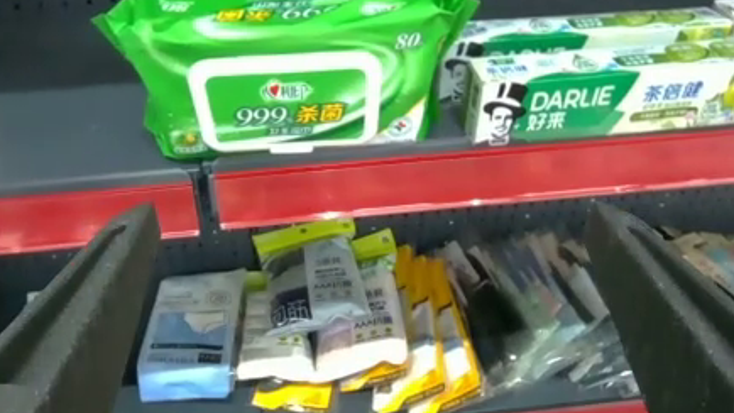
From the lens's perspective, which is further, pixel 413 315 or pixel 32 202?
pixel 413 315

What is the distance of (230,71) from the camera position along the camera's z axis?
0.335 m

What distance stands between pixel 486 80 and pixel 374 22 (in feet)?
0.308

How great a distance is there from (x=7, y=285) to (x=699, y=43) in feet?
2.944

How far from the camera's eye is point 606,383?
106.3 centimetres

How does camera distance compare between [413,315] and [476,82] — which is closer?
[476,82]

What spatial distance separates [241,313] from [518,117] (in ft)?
1.701

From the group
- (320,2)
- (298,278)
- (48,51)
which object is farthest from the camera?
(298,278)

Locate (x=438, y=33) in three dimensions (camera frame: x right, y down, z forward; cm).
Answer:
(4.3, -10.6, 35.1)

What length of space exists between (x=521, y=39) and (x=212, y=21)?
9.15 inches

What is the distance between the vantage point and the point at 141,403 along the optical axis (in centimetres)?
73.7

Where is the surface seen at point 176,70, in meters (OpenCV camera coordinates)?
(-0.115, -0.082, 0.332)

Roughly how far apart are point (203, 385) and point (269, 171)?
44.7 cm

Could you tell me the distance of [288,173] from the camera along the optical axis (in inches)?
15.57

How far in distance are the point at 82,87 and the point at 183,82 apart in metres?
0.185

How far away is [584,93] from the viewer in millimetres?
397

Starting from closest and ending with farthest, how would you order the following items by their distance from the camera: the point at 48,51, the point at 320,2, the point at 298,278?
1. the point at 320,2
2. the point at 48,51
3. the point at 298,278

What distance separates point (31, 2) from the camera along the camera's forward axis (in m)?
0.557

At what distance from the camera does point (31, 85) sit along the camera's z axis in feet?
1.532

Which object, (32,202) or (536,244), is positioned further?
(536,244)

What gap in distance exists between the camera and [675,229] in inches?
38.11

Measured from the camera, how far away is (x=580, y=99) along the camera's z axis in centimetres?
40.0

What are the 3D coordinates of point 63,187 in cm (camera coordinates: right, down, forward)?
(-21.4, -1.4, 37.6)
